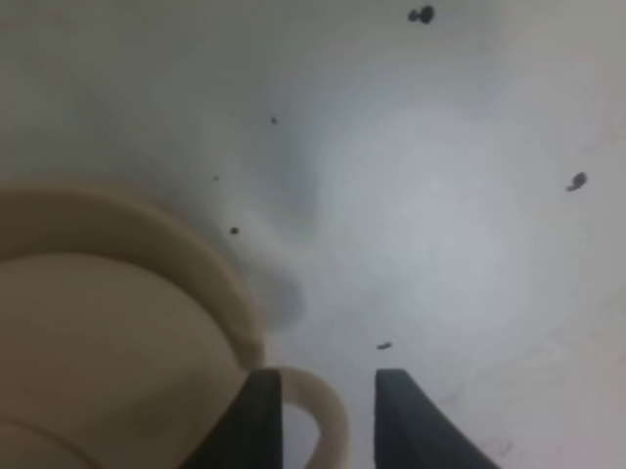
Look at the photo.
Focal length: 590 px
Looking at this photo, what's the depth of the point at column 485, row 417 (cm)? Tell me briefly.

About 20.1 cm.

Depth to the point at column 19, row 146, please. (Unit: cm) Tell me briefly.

It's about 15.6 cm away.

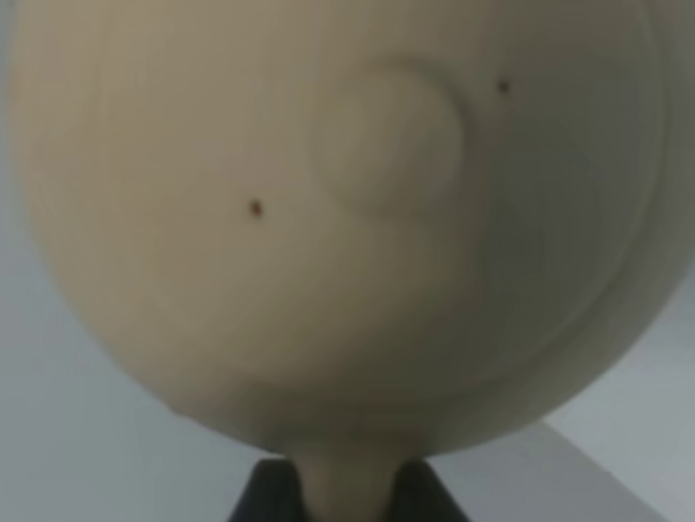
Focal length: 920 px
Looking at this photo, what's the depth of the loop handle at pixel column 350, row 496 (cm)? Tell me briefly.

About 10.6 cm.

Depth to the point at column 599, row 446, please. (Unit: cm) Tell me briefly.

It's about 26.5 cm away.

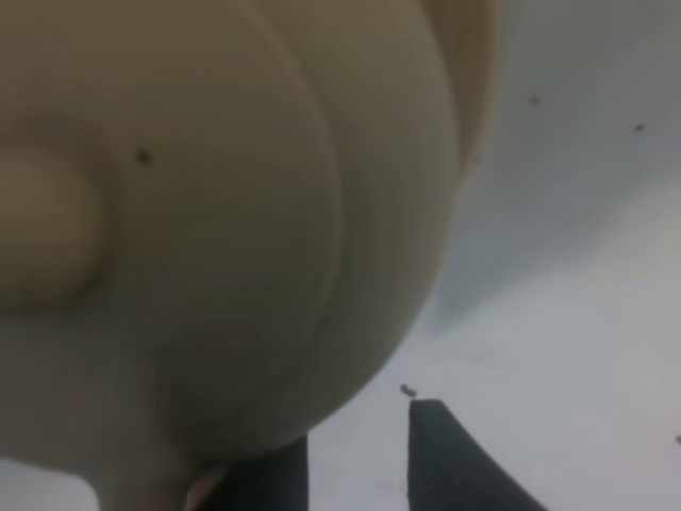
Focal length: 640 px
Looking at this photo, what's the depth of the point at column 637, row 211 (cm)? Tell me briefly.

About 13.8 cm.

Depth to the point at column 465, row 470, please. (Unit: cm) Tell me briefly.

It's about 9.2 cm away.

